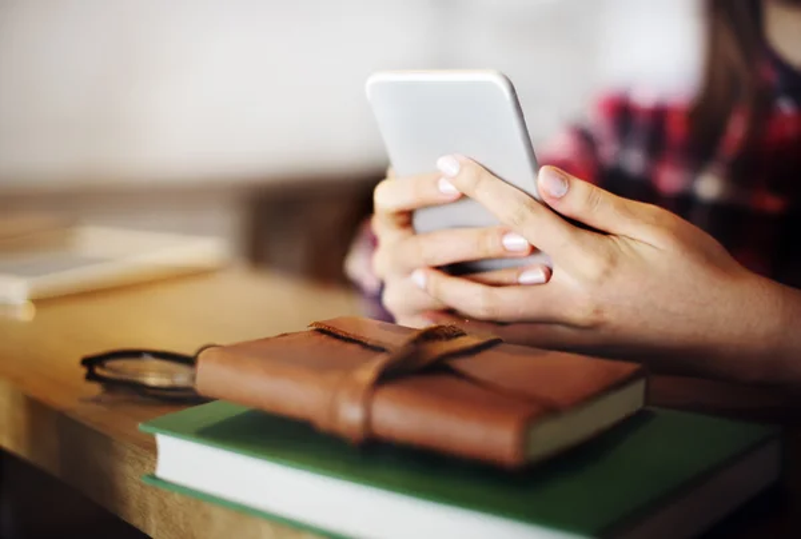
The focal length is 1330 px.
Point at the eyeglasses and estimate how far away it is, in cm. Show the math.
Pixel: (146, 372)
Edges: (80, 363), (194, 379)
Size in pixels = √((194 - 80)² + (379 - 363)²) = 115 px
True size ≈ 5.4 cm
Distance from the camera = focal length × true size / size in pixels = 1330 × 5.4 / 115 = 62.5 cm
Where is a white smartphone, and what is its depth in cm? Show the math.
Pixel: (454, 130)
Edges: (411, 71), (534, 260)
Size in pixels = √((534 - 411)² + (260 - 71)²) = 225 px
True size ≈ 10.1 cm
Distance from the camera = focal length × true size / size in pixels = 1330 × 10.1 / 225 = 59.7 cm
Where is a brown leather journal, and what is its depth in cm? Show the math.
Pixel: (425, 390)
Edges: (200, 366), (641, 406)
Size in pixels = √((641 - 200)² + (406 - 366)²) = 443 px
True size ≈ 15.6 cm
Distance from the camera = focal length × true size / size in pixels = 1330 × 15.6 / 443 = 46.8 cm
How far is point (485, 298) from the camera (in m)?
0.643
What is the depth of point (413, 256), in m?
0.681
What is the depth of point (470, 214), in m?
0.652
